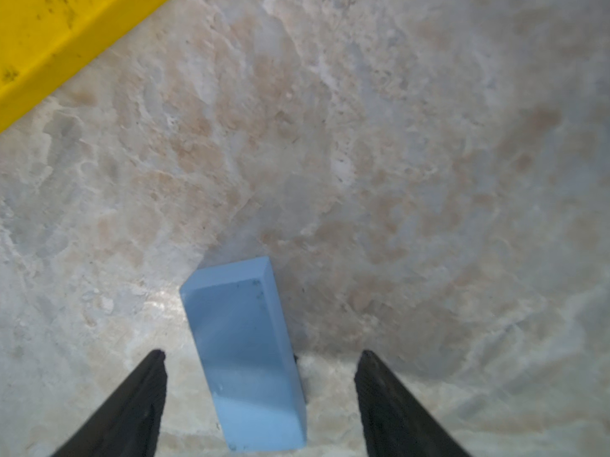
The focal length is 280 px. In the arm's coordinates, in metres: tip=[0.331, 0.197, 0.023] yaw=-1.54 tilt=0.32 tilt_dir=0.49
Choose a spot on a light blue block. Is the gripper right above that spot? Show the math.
Light blue block: at (230, 297)
Where the gripper would land: (265, 366)
Offset right in the image ≈ -0.011 m
Offset up in the image ≈ 0.024 m
Image right, in the arm's axes = (cos(yaw), sin(yaw)) = (cos(-1.54), sin(-1.54)) = (0.031, -1.000)
Image up, in the arm's axes = (-sin(yaw), cos(yaw)) = (1.000, 0.031)
Move = offset right × image right + offset up × image up = -0.011 × (0.031, -1.000) + 0.024 × (1.000, 0.031) = (0.024, 0.012) m
Goal = tip + move = (0.331, 0.197) + (0.024, 0.012) = (0.355, 0.209) m
Distance to move = √(0.024² + 0.012²) = 0.027 m
Lined up (within 0.02 m)? 0.027 ≥ 0.02, so no
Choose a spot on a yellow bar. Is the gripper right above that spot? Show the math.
Yellow bar: at (32, 14)
Where the gripper would land: (265, 366)
Offset right in the image ≈ -0.068 m
Offset up in the image ≈ 0.103 m
Image right, in the arm's axes = (cos(yaw), sin(yaw)) = (cos(-1.54), sin(-1.54)) = (0.031, -1.000)
Image up, in the arm's axes = (-sin(yaw), cos(yaw)) = (1.000, 0.031)
Move = offset right × image right + offset up × image up = -0.068 × (0.031, -1.000) + 0.103 × (1.000, 0.031) = (0.101, 0.071) m
Goal = tip + move = (0.331, 0.197) + (0.101, 0.071) = (0.432, 0.268) m
Distance to move = √(0.101² + 0.071²) = 0.123 m
Lined up (within 0.02 m)? 0.123 ≥ 0.02, so no
